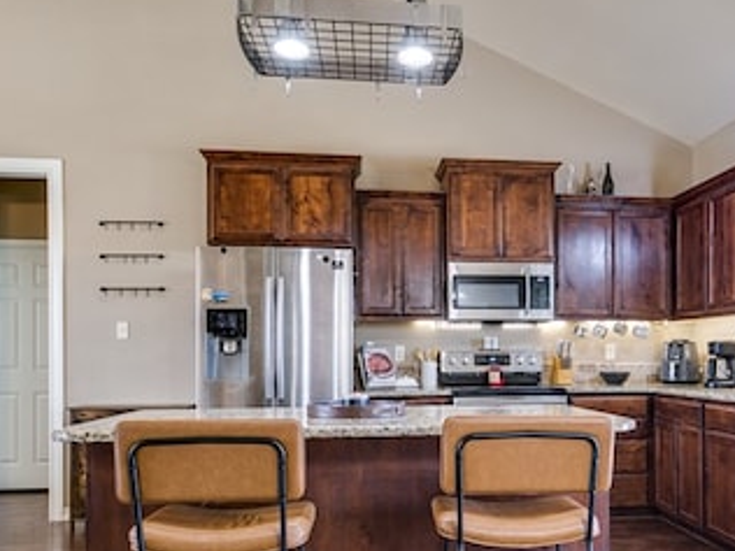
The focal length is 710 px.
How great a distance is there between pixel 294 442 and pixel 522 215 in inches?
136

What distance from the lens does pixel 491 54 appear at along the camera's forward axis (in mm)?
5509

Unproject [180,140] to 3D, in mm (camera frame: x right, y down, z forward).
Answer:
(-1291, -926, 5325)

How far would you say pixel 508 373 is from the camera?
5.08 m

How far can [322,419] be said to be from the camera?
2324 mm

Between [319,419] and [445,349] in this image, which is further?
[445,349]

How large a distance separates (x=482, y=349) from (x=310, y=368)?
1.41 m

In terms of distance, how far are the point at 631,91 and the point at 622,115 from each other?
338mm

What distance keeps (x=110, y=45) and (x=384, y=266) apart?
8.04 ft

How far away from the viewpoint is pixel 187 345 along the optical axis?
5.18 m

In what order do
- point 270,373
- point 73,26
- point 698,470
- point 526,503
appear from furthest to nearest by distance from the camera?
point 73,26
point 270,373
point 698,470
point 526,503

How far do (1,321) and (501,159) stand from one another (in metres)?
4.24

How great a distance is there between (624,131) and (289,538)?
4617 millimetres

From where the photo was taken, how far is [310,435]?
2164 millimetres

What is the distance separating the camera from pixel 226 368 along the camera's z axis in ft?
15.0

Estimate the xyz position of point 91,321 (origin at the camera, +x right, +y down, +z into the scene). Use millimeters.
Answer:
(-1890, 348, 5172)

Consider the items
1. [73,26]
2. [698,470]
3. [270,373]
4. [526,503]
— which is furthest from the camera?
[73,26]

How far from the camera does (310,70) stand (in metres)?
2.63

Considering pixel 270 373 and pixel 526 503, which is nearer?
pixel 526 503

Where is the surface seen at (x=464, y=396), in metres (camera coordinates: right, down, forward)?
(0.66, 0.82, 4.68)

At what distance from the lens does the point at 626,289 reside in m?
5.11

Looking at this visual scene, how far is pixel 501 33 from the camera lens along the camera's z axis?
5.26m

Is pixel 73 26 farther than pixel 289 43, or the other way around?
pixel 73 26
